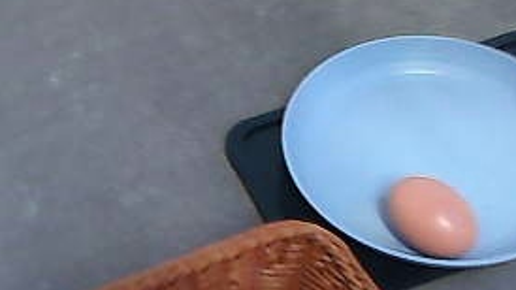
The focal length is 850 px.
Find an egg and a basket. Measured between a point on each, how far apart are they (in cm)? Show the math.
Egg: pixel (432, 215), depth ≈ 52.7 cm
Basket: pixel (296, 258), depth ≈ 50.6 cm
Offset across the image ≈ 9.0 cm
Depth offset = 52.7 - 50.6 = 2.1 cm
Total distance = √(offset across the image² + depth offset²) = √(9.0² + 2.1²) = 9.2 cm
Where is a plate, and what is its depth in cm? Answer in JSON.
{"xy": [452, 112], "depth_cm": 63.2}
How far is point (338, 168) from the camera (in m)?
0.606
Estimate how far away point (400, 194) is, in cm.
54.9
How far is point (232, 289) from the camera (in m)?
0.507
